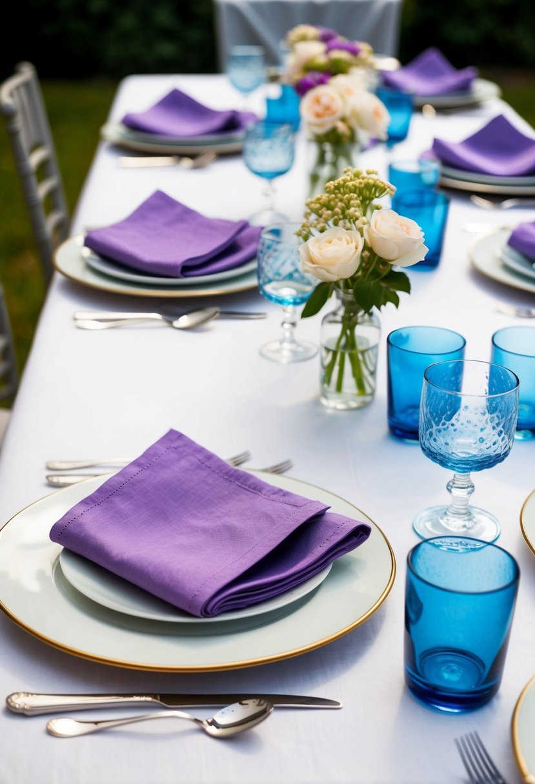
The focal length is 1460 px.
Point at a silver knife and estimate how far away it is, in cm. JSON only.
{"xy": [166, 701], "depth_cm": 100.1}
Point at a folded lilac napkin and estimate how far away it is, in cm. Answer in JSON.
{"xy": [203, 530], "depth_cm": 113.5}
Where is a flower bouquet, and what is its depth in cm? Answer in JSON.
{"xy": [353, 278], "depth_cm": 134.8}
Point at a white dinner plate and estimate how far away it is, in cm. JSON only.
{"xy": [156, 607], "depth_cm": 106.4}
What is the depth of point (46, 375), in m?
1.462
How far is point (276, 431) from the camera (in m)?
1.352
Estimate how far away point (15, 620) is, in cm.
104.8
